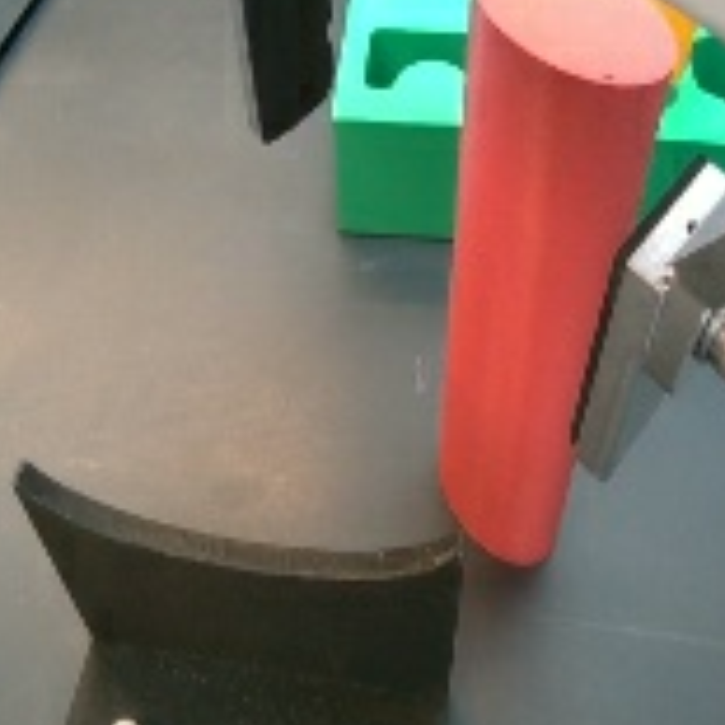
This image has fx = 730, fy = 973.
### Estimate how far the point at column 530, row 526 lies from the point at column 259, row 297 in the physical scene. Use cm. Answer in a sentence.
The distance is about 15.1 centimetres.

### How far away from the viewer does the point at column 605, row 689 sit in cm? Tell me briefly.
23.8 centimetres or so.

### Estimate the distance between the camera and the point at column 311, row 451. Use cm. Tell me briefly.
Roughly 29.0 centimetres from the viewpoint.

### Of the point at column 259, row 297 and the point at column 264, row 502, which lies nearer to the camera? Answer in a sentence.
The point at column 264, row 502 is nearer the lens.

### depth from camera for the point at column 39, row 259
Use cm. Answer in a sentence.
The depth is 35.0 centimetres.

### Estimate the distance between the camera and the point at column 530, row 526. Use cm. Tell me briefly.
24.5 centimetres, roughly.

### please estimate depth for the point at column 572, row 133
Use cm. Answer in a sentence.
The point at column 572, row 133 sits about 15.9 centimetres away.

